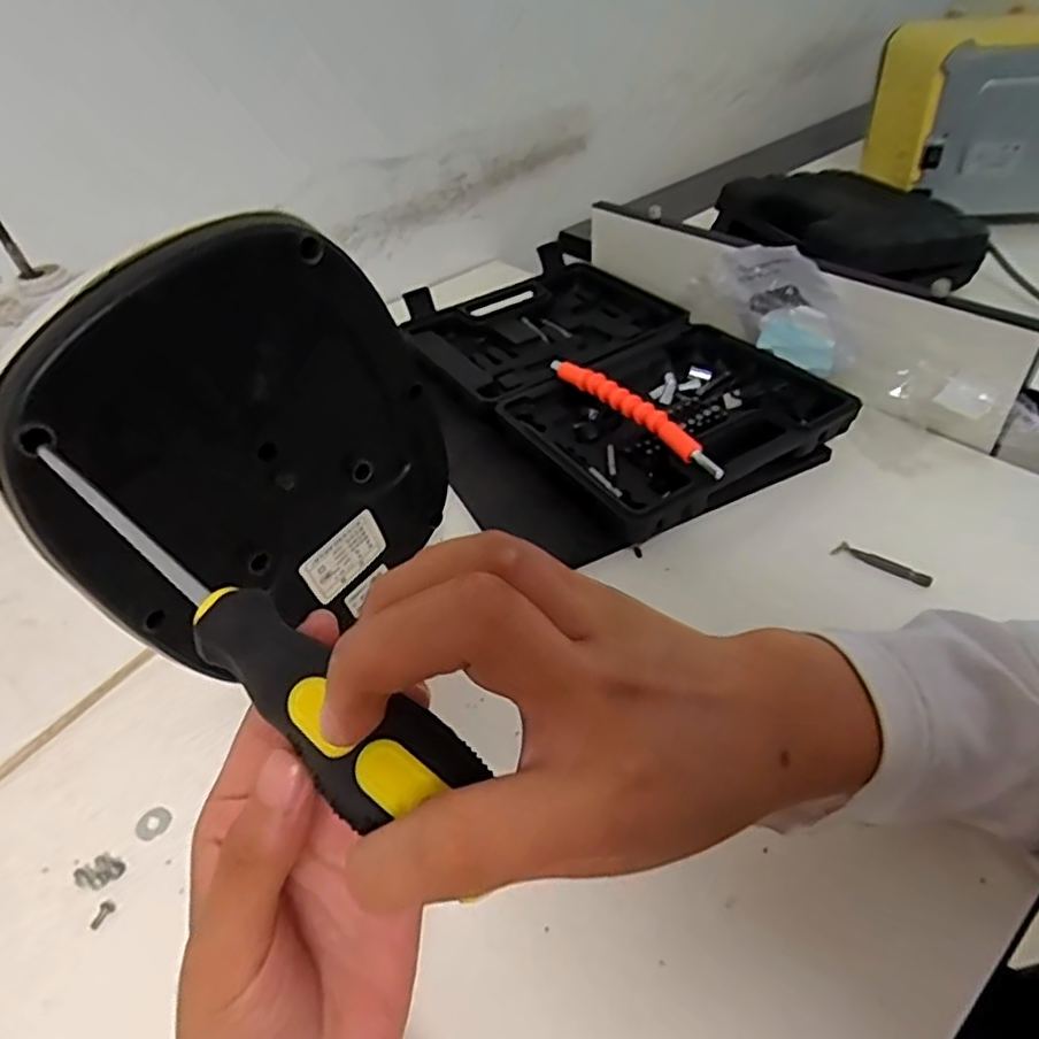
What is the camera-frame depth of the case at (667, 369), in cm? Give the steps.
Edges: (479, 521), (852, 394)
True size across the line of sight ≈ 32.2 cm
Size in pixels = sqrt((852 - 479)^2 + (521 - 394)^2) = 394 px
Focal length ≈ 700 px
Depth = focal length * true size / size in pixels = 700 * 32.2 / 394 = 57.2 cm
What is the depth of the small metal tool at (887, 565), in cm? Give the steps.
Edges: (835, 547), (932, 582)
True size across the line of sight ≈ 6.3 cm
Size in pixels = sqrt((932 - 835)^2 + (582 - 547)^2) = 103 px
Depth = focal length * true size / size in pixels = 700 * 6.3 / 103 = 42.8 cm
